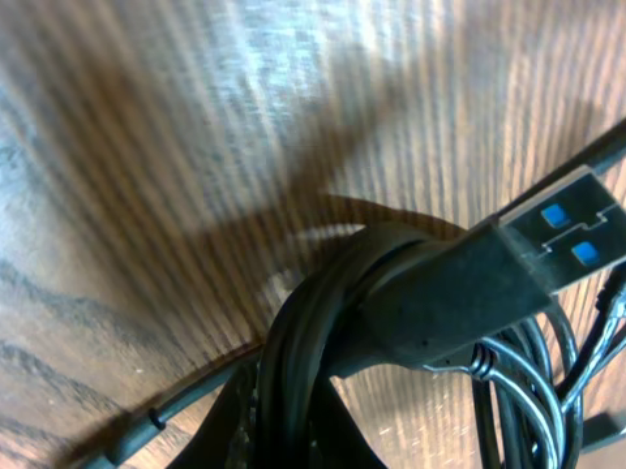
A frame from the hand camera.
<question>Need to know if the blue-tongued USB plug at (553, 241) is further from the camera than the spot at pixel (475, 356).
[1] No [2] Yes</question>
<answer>[1] No</answer>
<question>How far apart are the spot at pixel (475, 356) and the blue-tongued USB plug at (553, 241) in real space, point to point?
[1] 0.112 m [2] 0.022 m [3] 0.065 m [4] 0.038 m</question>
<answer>[4] 0.038 m</answer>
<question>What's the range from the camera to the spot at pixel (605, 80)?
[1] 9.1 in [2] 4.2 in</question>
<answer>[2] 4.2 in</answer>
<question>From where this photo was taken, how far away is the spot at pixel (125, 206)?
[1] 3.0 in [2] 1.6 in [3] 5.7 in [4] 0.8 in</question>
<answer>[1] 3.0 in</answer>
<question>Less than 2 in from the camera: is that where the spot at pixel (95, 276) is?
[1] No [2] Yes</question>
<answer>[1] No</answer>
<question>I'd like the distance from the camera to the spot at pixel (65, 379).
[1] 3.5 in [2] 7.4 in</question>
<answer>[1] 3.5 in</answer>
